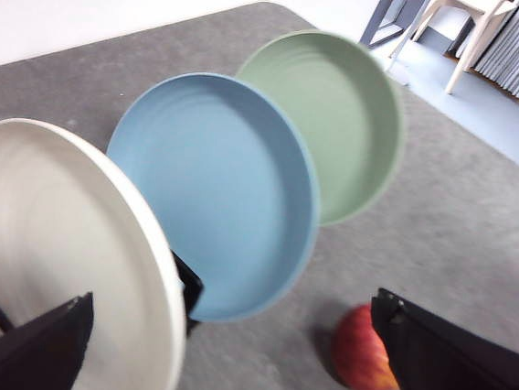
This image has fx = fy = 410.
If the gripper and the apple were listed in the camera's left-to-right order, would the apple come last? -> Yes.
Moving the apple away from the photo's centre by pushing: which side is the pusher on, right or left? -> Left.
